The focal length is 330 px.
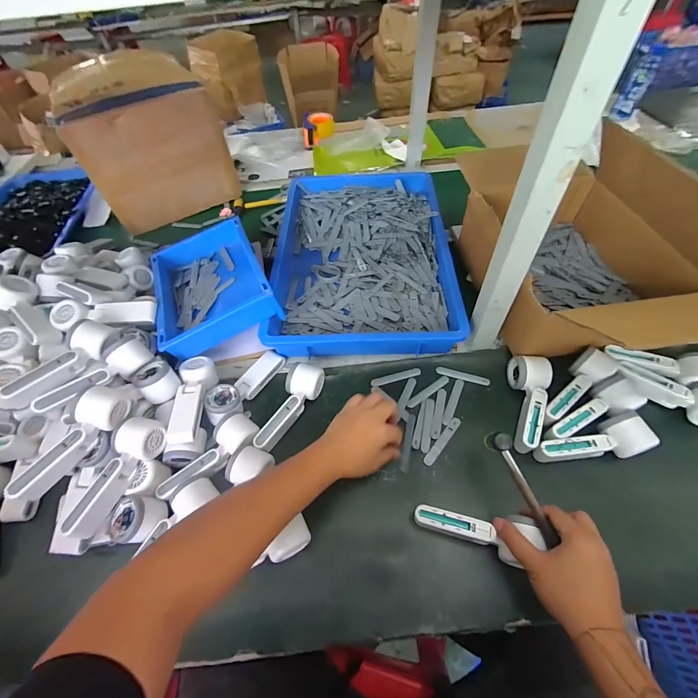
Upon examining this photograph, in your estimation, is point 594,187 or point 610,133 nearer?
point 610,133

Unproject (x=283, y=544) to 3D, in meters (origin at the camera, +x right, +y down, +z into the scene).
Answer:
(-0.089, 0.264, 0.448)

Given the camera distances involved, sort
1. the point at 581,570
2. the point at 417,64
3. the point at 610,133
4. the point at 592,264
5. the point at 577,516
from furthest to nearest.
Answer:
the point at 417,64
the point at 592,264
the point at 610,133
the point at 577,516
the point at 581,570

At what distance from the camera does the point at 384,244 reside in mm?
798

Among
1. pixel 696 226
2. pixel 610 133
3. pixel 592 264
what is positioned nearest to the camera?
pixel 696 226

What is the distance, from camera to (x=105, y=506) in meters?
0.470

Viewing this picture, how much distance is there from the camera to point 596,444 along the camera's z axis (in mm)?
492

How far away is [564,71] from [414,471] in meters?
0.511

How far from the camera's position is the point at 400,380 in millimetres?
620

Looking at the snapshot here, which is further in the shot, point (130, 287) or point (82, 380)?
point (130, 287)

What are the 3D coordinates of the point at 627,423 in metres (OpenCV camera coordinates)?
(0.420, 0.113, 0.498)

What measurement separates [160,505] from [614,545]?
0.706 metres

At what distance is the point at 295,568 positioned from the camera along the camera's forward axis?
483 millimetres

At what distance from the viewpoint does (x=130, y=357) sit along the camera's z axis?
1.831 feet

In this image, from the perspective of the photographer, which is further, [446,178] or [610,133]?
[446,178]

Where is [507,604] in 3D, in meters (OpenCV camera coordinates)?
(0.203, 0.328, 0.424)

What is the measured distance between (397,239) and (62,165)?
56.13 inches

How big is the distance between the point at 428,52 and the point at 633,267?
2.309 feet

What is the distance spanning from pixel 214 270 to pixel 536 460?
28.91 inches

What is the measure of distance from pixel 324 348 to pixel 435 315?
23.4cm

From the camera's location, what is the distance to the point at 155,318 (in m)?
0.618

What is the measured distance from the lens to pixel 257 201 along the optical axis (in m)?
1.013

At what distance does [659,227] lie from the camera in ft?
1.877
